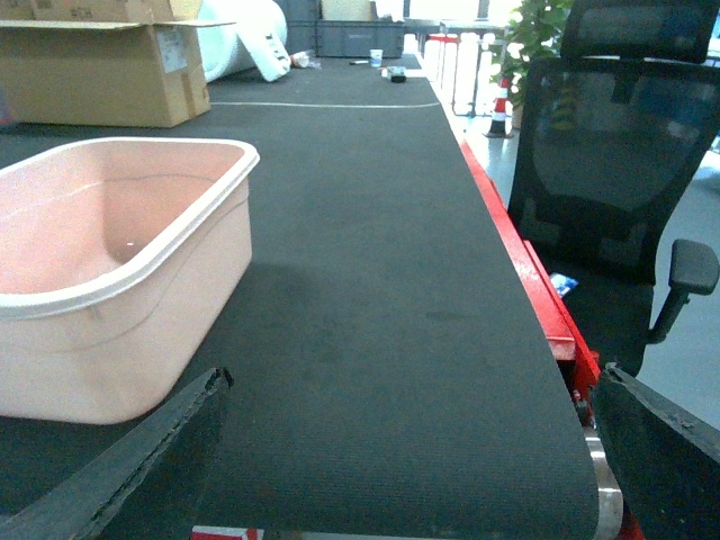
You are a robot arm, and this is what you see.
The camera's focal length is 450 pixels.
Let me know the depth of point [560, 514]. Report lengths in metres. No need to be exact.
0.32 m
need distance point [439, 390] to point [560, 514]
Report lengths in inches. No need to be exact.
5 in
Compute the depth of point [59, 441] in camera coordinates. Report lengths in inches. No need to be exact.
14 in
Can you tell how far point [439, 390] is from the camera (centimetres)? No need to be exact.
39 cm
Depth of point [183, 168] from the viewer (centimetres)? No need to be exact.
53 cm
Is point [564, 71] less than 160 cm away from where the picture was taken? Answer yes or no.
yes
